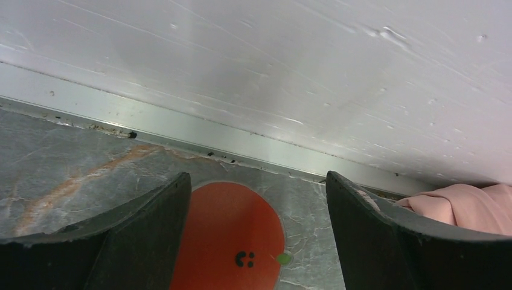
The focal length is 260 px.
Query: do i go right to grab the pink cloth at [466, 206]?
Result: yes
